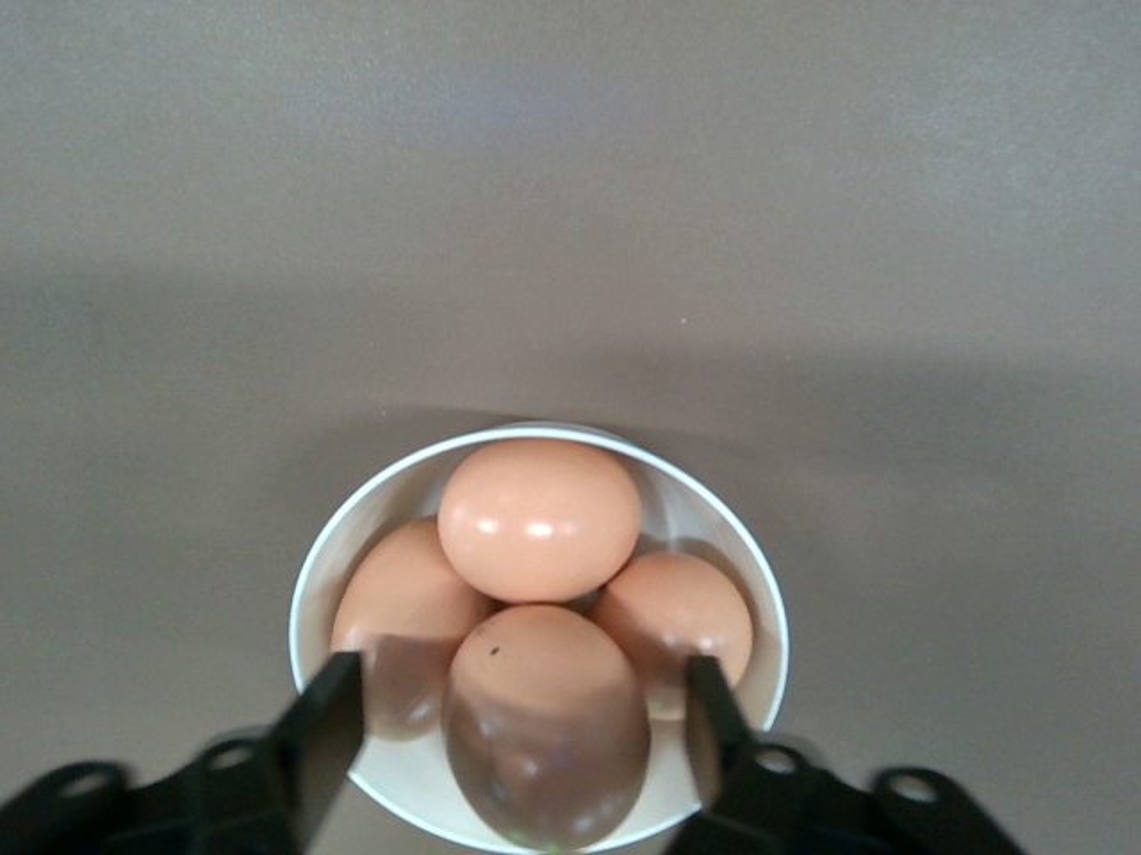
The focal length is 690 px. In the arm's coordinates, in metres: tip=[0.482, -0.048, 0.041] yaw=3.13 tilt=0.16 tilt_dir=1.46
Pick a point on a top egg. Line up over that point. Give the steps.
Top egg: pixel (541, 515)
Where the gripper would land: (529, 681)
Gap right in the picture ≈ 0.004 m
Gap up in the picture ≈ 0.043 m
Picture right, in the arm's axes = (cos(yaw), sin(yaw)) = (cos(3.13), sin(3.13)) = (-1.000, 0.012)
Picture up, in the arm's axes = (-sin(yaw), cos(yaw)) = (-0.012, -1.000)
Move = gap right * picture right + gap up * picture up = 0.004 * (-1.000, 0.012) + 0.043 * (-0.012, -1.000) = (-0.005, -0.043) m
Goal = tip + move = (0.482, -0.048) + (-0.005, -0.043) = (0.477, -0.091) m
Distance to move = sqrt((-0.005)^2 + (-0.043)^2) = 0.043 m
Lined up already (within 0.02 m)? 0.043 >= 0.02, so no
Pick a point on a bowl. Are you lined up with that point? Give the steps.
Bowl: pixel (405, 775)
Where the gripper would land: (529, 681)
Gap right in the picture ≈ -0.034 m
Gap up in the picture ≈ -0.034 m
Picture right, in the arm's axes = (cos(yaw), sin(yaw)) = (cos(3.13), sin(3.13)) = (-1.000, 0.012)
Picture up, in the arm's axes = (-sin(yaw), cos(yaw)) = (-0.012, -1.000)
Move = gap right * picture right + gap up * picture up = -0.034 * (-1.000, 0.012) + (-0.034) * (-0.012, -1.000) = (0.034, 0.034) m
Goal = tip + move = (0.482, -0.048) + (0.034, 0.034) = (0.516, -0.014) m
Distance to move = sqrt(0.034^2 + 0.034^2) = 0.048 m
Lined up (within 0.02 m)? 0.048 >= 0.02, so no
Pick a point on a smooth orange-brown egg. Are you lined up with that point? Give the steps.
Smooth orange-brown egg: pixel (671, 606)
Where the gripper would land: (529, 681)
Gap right in the picture ≈ 0.034 m
Gap up in the picture ≈ 0.017 m
Picture right, in the arm's axes = (cos(yaw), sin(yaw)) = (cos(3.13), sin(3.13)) = (-1.000, 0.012)
Picture up, in the arm's axes = (-sin(yaw), cos(yaw)) = (-0.012, -1.000)
Move = gap right * picture right + gap up * picture up = 0.034 * (-1.000, 0.012) + 0.017 * (-0.012, -1.000) = (-0.034, -0.017) m
Goal = tip + move = (0.482, -0.048) + (-0.034, -0.017) = (0.448, -0.065) m
Distance to move = sqrt((-0.034)^2 + (-0.017)^2) = 0.038 m
Lined up (within 0.02 m)? 0.038 >= 0.02, so no
